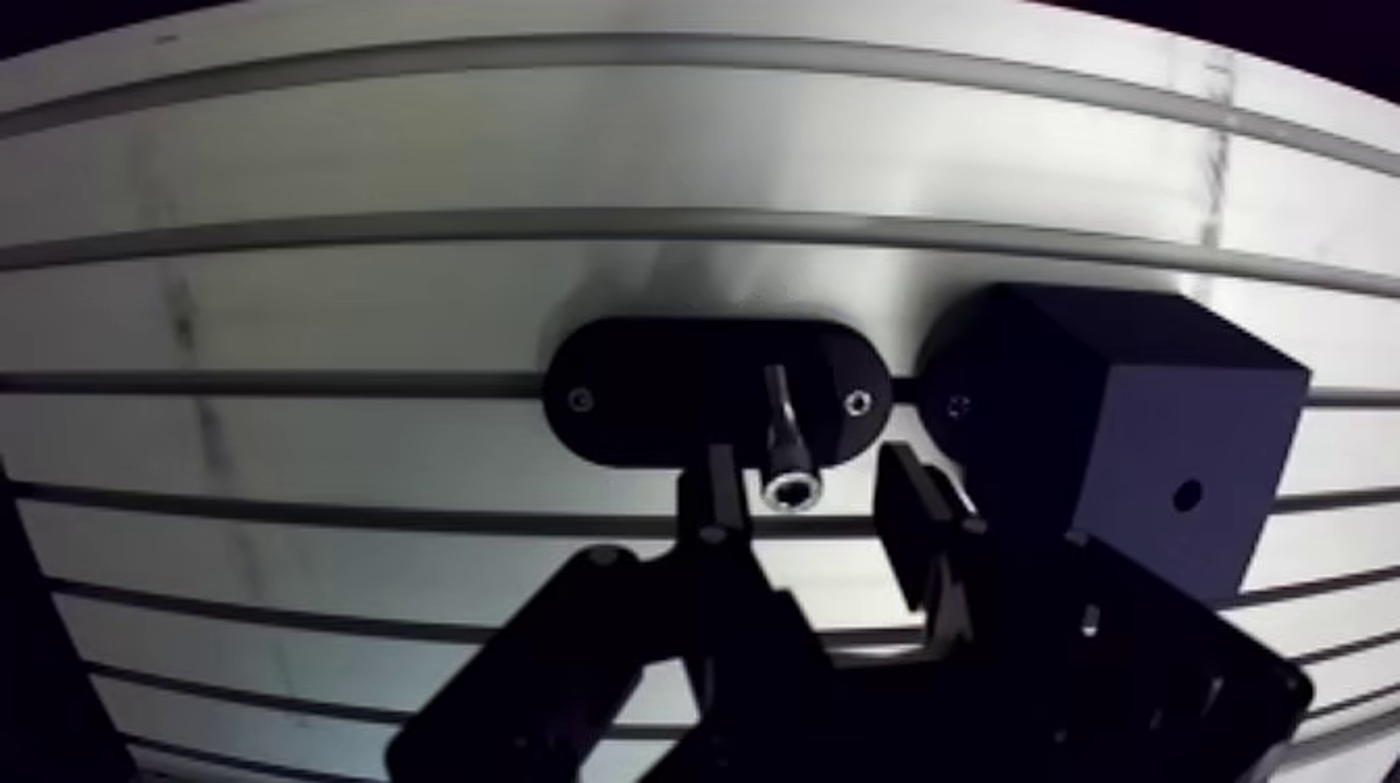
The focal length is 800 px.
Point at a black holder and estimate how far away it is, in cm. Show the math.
Pixel: (634, 396)
Opposite edges: (546, 419), (888, 419)
Size in pixels = 888 - 546 = 342 px
Real size ≈ 10.2 cm
Depth = focal length * real size / size in pixels = 800 * 10.2 / 342 = 23.9 cm
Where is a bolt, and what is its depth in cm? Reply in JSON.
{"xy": [786, 446], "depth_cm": 18.5}
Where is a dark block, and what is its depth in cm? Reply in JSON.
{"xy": [1115, 427], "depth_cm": 17.2}
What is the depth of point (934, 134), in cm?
21.2
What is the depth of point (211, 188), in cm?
21.5
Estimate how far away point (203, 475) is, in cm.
25.5
